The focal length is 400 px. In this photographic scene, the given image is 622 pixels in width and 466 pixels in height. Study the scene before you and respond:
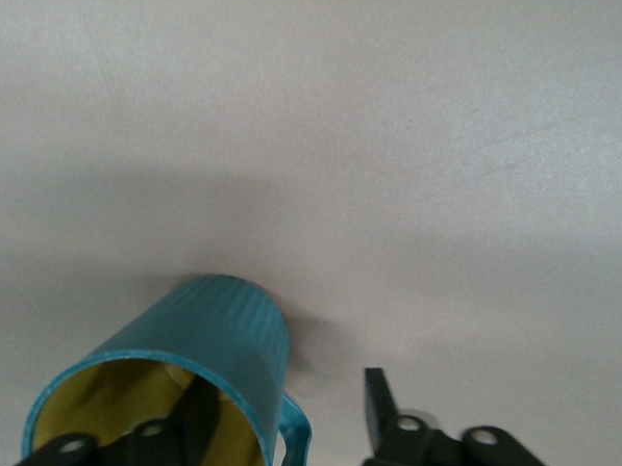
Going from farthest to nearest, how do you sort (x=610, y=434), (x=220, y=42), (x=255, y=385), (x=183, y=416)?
1. (x=610, y=434)
2. (x=220, y=42)
3. (x=255, y=385)
4. (x=183, y=416)

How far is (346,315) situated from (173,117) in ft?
0.451

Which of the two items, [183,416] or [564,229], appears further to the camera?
[564,229]

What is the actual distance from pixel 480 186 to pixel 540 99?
50 millimetres

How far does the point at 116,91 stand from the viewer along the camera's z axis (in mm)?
206

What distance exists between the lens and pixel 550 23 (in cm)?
19.1

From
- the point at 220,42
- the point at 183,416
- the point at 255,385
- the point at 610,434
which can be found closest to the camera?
the point at 183,416

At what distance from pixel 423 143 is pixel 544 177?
0.064m

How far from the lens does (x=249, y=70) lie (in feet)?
0.656

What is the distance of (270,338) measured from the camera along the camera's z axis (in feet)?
0.608

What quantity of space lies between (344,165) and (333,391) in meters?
0.126

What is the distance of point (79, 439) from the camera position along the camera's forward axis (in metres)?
0.107

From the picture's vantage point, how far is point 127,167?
0.211m

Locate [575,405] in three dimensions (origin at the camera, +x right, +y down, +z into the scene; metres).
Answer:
(0.148, 0.097, 0.220)

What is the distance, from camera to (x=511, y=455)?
9.6cm

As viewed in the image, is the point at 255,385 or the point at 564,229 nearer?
the point at 255,385

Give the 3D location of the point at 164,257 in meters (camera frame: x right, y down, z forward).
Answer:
(-0.079, 0.013, 0.217)

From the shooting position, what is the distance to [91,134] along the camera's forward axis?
21.0 cm

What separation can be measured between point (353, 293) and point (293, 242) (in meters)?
0.043

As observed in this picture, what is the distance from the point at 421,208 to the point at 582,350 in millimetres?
120

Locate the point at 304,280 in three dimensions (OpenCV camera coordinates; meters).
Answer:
(-0.003, 0.025, 0.216)

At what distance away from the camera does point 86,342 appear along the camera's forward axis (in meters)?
0.229
